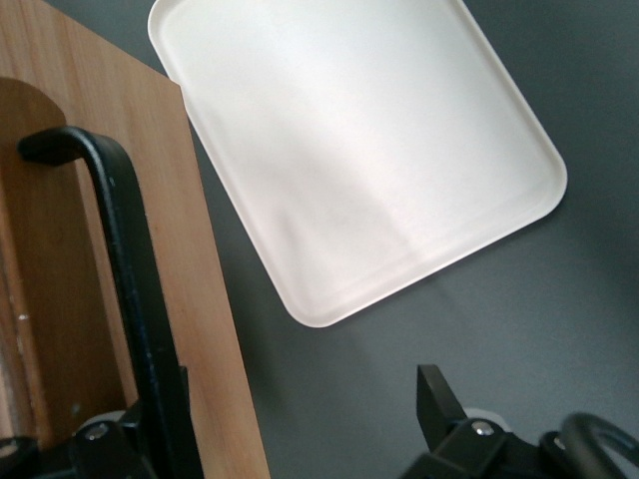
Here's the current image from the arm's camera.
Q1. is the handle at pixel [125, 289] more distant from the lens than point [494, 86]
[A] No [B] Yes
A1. [A]

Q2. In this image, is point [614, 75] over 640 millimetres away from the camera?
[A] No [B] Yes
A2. [A]

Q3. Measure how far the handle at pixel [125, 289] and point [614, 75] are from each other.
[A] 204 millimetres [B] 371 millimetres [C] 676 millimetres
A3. [B]

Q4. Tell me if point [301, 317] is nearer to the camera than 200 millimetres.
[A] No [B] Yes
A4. [A]

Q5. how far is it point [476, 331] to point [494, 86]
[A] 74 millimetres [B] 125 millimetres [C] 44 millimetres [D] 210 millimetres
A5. [D]

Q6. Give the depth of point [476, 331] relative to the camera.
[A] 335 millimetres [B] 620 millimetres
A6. [A]

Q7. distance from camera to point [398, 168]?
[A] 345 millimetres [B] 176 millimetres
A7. [A]

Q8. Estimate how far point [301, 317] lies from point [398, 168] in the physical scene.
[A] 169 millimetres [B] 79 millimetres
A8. [A]

